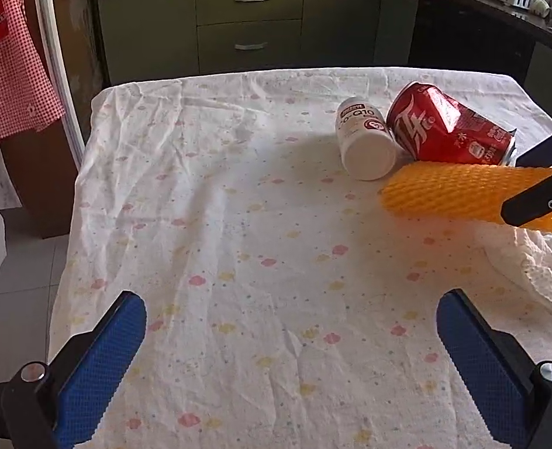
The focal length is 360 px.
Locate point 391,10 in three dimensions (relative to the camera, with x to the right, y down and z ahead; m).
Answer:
(0.515, -0.947, 1.344)

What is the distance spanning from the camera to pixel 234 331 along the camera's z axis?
7.80 inches

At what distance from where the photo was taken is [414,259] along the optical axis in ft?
0.775

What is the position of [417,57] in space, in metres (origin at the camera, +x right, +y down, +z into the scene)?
(0.586, -0.687, 1.294)

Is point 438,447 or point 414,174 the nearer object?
point 438,447

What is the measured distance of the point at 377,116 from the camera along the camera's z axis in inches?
11.28

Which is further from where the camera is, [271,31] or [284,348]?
[271,31]

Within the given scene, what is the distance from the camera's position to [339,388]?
0.174 meters

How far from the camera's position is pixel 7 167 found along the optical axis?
871 millimetres

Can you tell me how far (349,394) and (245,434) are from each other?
58 mm

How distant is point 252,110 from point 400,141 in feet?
0.537

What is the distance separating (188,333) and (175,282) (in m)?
0.037

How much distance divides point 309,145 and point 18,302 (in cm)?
110.8

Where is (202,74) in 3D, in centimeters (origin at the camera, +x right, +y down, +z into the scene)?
(-32.1, -64.2, 143.3)

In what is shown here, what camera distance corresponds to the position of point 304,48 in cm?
147.4

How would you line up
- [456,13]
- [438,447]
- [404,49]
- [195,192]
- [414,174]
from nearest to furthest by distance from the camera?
1. [438,447]
2. [414,174]
3. [195,192]
4. [456,13]
5. [404,49]

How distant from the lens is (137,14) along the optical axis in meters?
1.164

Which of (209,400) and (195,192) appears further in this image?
(195,192)

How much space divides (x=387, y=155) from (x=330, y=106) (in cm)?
14.3

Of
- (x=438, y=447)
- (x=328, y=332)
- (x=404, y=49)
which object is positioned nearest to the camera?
(x=438, y=447)

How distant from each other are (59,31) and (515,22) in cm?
132.0

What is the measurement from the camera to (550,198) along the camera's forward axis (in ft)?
0.499

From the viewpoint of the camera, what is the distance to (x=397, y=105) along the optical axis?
282 mm
